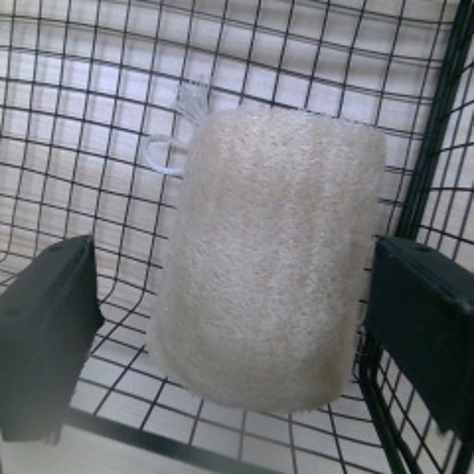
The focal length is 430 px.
The span of the loofah sponge along its longest direction is 7.8 centimeters.
The breadth of the loofah sponge is about 5.2 centimeters.
The depth of the loofah sponge is 11.0 centimeters.
